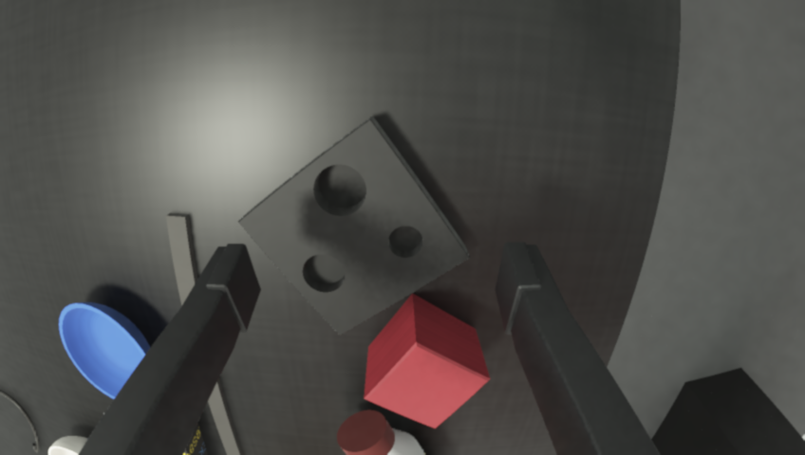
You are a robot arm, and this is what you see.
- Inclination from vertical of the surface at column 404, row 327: 0 degrees
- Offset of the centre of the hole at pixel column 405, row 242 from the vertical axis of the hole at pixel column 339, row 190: 0.035 m
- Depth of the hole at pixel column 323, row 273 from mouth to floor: 0.009 m
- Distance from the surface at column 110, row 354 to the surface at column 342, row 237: 0.195 m
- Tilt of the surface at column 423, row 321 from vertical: 0 degrees
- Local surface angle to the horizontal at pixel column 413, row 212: 0 degrees
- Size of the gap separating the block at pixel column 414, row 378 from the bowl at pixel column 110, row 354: 0.125 m
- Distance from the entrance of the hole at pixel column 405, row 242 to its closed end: 0.007 m
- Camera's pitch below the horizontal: 69 degrees
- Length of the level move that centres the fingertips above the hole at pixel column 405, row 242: 0.014 m
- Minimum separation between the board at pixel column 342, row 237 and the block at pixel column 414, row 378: 0.006 m
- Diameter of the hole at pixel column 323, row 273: 0.019 m
